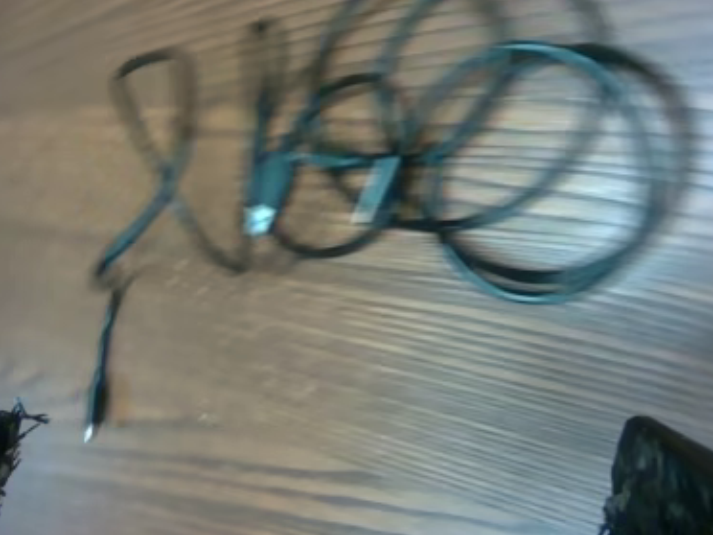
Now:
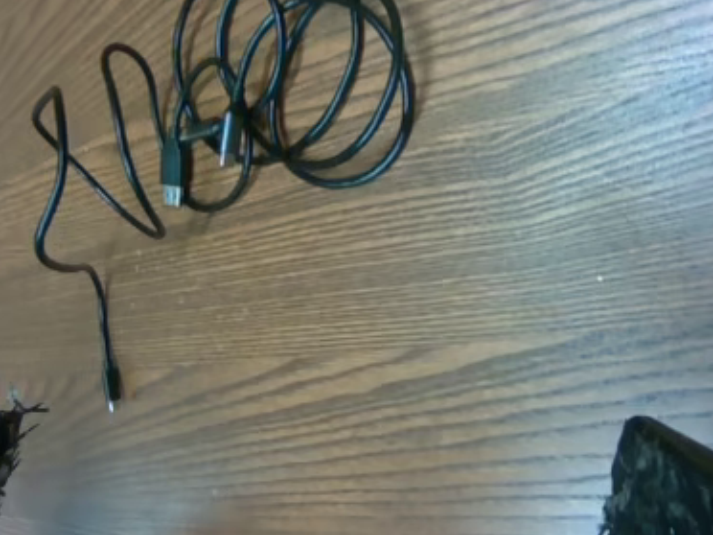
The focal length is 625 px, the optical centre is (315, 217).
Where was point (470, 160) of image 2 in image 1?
[705, 331]
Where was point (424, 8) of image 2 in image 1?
[706, 119]
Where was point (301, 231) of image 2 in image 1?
[424, 324]
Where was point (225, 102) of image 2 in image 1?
[368, 131]
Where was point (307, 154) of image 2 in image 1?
[467, 237]
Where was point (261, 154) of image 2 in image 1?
[402, 213]
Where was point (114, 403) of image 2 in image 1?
[94, 426]
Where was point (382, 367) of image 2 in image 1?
[483, 528]
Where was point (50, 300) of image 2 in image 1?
[42, 272]
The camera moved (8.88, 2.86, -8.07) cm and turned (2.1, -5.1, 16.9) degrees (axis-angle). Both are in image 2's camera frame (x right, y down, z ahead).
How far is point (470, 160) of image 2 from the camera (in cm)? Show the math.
In image 1: (705, 331)
Lens distortion: small
Corrected for the turn = (705, 331) rotated by (-2.1, 5.1, -16.9) degrees = (810, 227)
Shift in x = 810 - 470 = 340 px
Pixels from centre = 810 - 315 = 495 px
Depth = (focal length × move right - pixels from centre × move ahead) / shift = (625 × 8.88 - 495 × (-8.07)) / 340 = (5550 - (-3994.65)) / 340 = 9544.65 / 340 = 28.1 cm
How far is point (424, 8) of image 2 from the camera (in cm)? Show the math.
In image 1: (706, 119)
Lens distortion: small
Corrected for the turn = (706, 119) rotated by (-2.1, 5.1, -16.9) degrees = (738, 14)
Shift in x = 738 - 424 = 314 px
Pixels from centre = 738 - 315 = 423 px
Depth = (focal length × move right - pixels from centre × move ahead) / shift = (625 × 8.88 - 423 × (-8.07)) / 314 = (5550 - (-3413.61)) / 314 = 8963.61 / 314 = 28.5 cm
